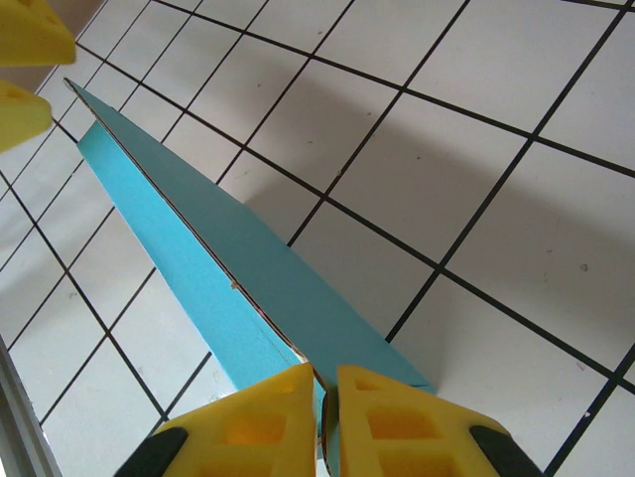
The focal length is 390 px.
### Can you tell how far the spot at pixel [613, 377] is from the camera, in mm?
188 millimetres

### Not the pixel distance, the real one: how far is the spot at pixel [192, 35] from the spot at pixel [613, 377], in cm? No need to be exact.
48 centimetres

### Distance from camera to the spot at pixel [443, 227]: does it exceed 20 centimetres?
yes

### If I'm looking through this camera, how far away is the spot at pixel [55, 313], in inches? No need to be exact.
15 inches

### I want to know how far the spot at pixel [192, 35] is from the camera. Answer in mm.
434 millimetres

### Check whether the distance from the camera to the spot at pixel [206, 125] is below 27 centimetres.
no

